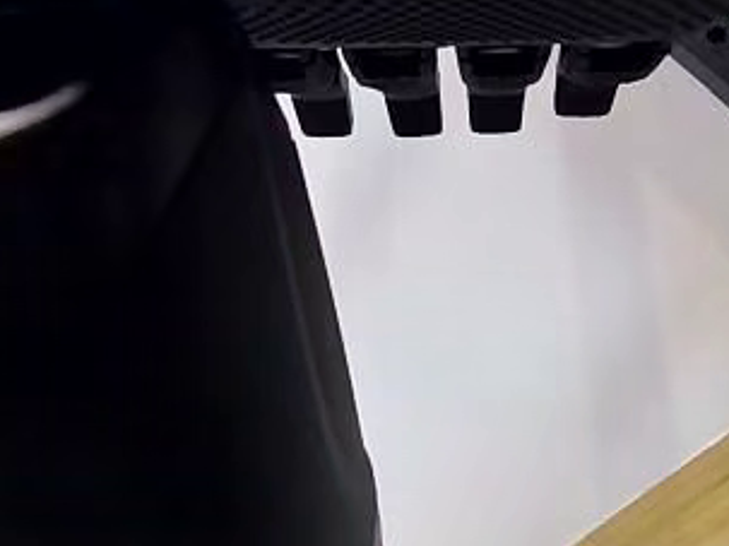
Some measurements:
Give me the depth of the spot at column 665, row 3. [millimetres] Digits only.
62

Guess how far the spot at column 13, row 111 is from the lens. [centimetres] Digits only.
4.8

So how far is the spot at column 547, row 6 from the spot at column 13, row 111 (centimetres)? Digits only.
4.3

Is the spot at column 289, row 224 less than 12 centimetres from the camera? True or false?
true

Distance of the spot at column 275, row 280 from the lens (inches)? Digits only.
2.2

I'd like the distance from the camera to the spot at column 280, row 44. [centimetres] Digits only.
7.1

